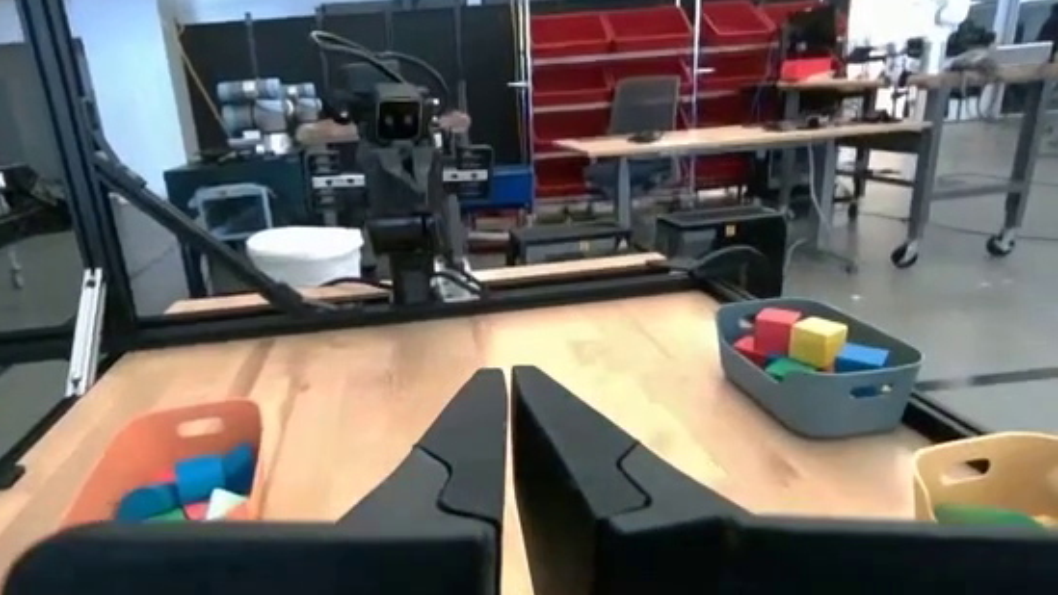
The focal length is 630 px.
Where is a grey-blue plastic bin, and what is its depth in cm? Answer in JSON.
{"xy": [812, 403], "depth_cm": 45.4}
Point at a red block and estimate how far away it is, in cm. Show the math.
Pixel: (773, 322)
Opposite edges: (764, 353), (781, 309)
Span in pixels = sqrt((781 - 764)^2 + (353 - 309)^2) = 47 px
Real span: about 4.1 cm
Depth = focal length * real span / span in pixels = 630 * 4.1 / 47 = 55.0 cm
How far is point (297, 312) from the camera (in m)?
0.761
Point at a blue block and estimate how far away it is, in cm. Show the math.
Pixel: (199, 472)
Opposite edges: (175, 483), (223, 476)
Span in pixels = sqrt((223 - 175)^2 + (483 - 476)^2) = 49 px
Real span: about 3.1 cm
Depth = focal length * real span / span in pixels = 630 * 3.1 / 49 = 39.9 cm
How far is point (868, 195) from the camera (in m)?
4.292
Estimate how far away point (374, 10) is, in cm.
416.2
